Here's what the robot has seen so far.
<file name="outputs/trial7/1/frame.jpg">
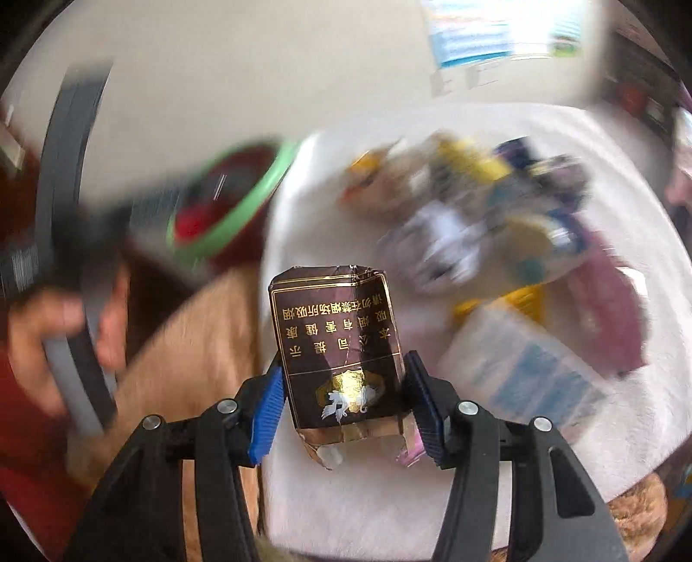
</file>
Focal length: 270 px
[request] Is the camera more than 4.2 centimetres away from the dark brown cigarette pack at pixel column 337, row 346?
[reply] Yep
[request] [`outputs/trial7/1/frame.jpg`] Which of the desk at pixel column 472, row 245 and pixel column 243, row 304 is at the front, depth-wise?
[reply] The desk at pixel column 472, row 245
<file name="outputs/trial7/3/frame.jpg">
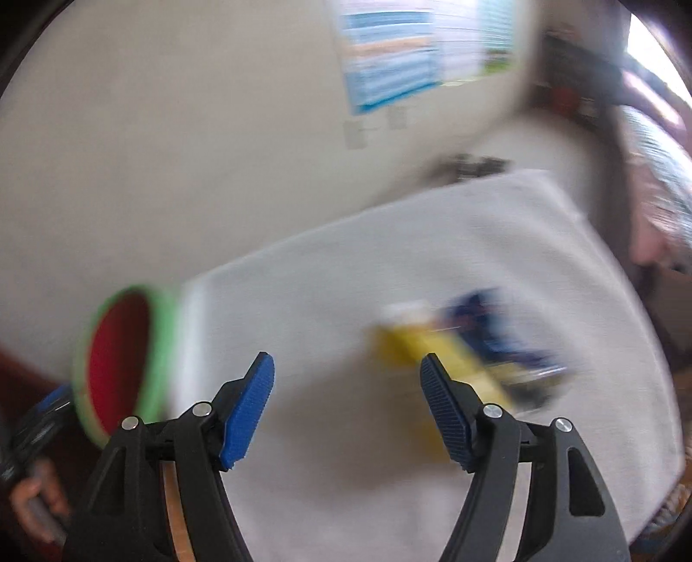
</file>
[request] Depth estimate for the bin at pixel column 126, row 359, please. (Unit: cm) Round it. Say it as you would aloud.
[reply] Thirty-four centimetres
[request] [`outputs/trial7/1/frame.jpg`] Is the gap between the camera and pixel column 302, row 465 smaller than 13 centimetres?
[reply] Nope
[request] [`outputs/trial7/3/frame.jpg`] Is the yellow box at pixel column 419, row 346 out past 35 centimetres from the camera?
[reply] Nope
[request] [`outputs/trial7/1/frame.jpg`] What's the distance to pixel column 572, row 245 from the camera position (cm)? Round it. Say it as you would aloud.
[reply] Fourteen centimetres
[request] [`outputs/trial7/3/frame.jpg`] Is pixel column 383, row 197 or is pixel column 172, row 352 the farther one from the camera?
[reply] Pixel column 383, row 197
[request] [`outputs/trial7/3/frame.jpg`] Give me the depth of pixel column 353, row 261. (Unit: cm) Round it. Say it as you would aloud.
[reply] Twenty-seven centimetres
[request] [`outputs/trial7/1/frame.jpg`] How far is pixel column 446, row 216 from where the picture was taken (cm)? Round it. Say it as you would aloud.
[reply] Seventeen centimetres
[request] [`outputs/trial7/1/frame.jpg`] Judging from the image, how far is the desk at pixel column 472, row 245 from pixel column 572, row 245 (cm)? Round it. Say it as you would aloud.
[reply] Eight centimetres
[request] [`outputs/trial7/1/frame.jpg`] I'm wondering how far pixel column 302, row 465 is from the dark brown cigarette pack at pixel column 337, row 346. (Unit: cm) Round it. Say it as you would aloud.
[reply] Thirteen centimetres
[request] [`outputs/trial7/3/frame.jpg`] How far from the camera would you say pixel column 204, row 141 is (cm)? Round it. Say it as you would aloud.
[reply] Thirty-eight centimetres
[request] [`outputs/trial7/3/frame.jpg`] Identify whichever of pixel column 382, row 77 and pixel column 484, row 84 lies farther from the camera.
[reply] Pixel column 484, row 84
